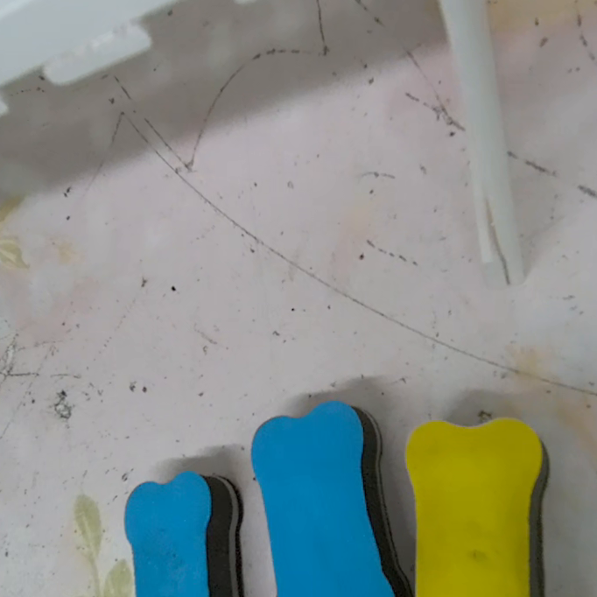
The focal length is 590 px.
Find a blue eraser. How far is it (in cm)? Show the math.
Pixel: (344, 594)
Edge pixels: (270, 542), (387, 523)
Apparent size = √((387 - 270)² + (542 - 523)²) = 119 px
Actual size ≈ 3.6 cm
Distance from the camera = focal length · actual size / apparent size = 590 · 3.6 / 119 = 17.8 cm
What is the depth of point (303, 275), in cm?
22.2
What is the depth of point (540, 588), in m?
0.161
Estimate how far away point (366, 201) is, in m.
0.216
